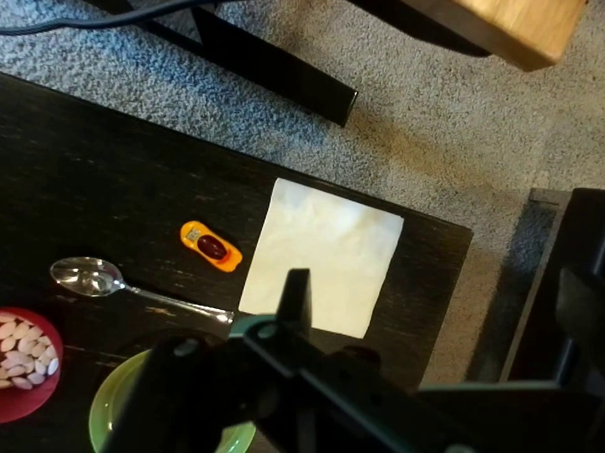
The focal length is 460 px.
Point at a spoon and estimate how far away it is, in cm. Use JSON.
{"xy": [91, 277], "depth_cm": 50.1}
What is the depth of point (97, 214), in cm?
50.5
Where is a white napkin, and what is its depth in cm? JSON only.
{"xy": [327, 251], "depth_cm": 56.4}
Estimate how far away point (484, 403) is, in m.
0.092
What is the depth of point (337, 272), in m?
0.571
